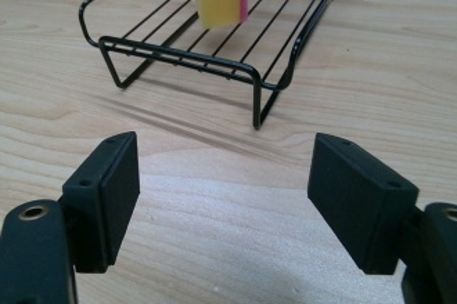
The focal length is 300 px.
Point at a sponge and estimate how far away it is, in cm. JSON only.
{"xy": [222, 0], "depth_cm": 18.5}
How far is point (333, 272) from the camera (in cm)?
12.6
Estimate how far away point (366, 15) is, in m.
0.250
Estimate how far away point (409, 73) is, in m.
0.198
